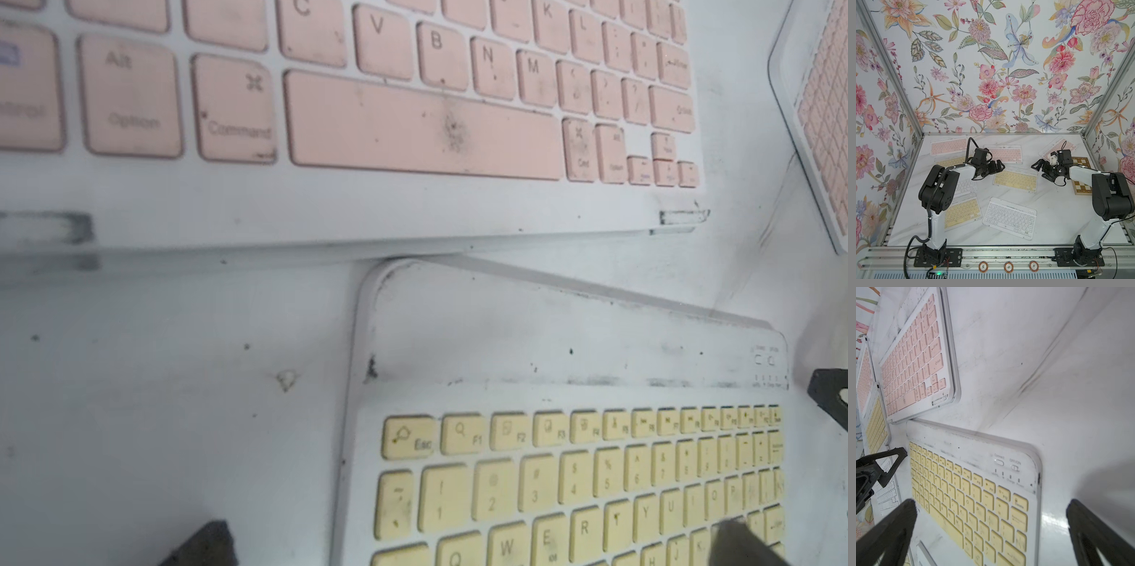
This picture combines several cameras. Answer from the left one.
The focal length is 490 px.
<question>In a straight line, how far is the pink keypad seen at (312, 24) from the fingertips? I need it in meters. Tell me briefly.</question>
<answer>The pink keypad seen at (312, 24) sits 0.103 m from the gripper's fingertips.</answer>
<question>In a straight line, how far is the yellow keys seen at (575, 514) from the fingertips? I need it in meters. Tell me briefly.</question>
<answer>The yellow keys seen at (575, 514) sits 0.067 m from the gripper's fingertips.</answer>
